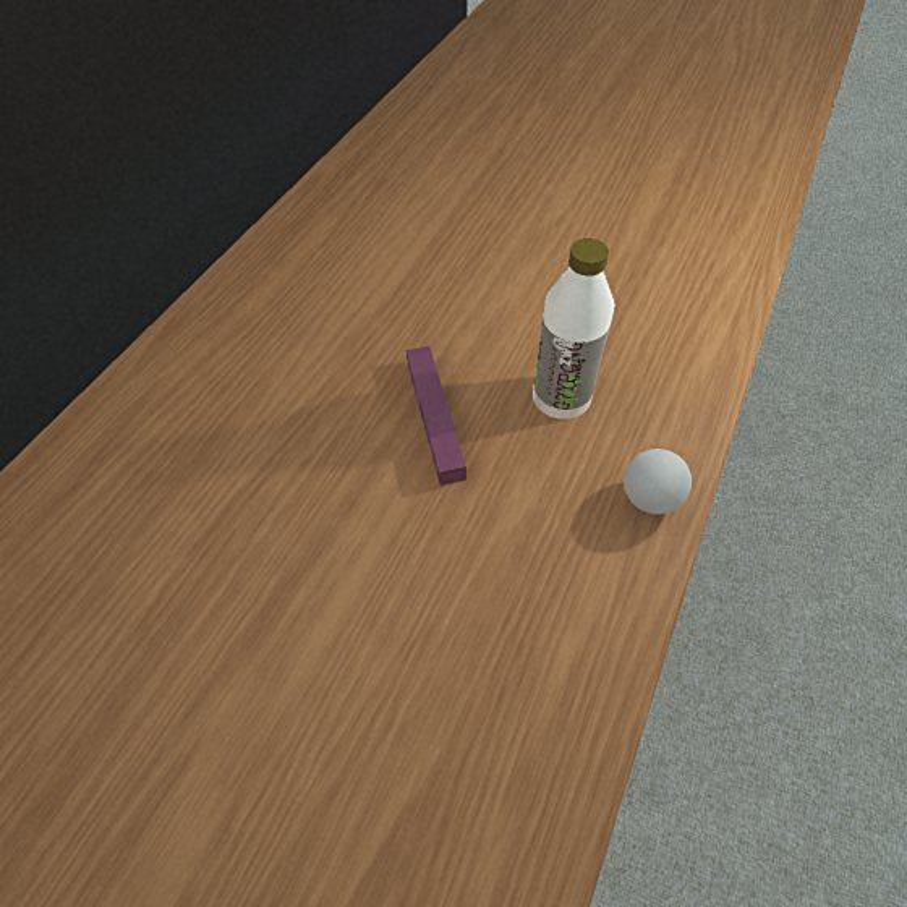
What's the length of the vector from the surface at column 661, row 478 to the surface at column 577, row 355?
Approx. 128 millimetres.

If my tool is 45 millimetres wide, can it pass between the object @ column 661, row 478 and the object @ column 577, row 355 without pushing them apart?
Yes.

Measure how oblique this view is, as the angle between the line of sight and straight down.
Approx. 35 deg.

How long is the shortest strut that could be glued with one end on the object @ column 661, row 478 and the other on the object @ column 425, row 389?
Approx. 139 millimetres.

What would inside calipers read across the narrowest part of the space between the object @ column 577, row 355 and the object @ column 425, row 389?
Approx. 89 millimetres.

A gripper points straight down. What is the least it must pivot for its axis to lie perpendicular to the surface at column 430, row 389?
Approx. 0 deg.

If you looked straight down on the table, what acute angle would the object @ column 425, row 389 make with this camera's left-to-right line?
Approx. 76 deg.

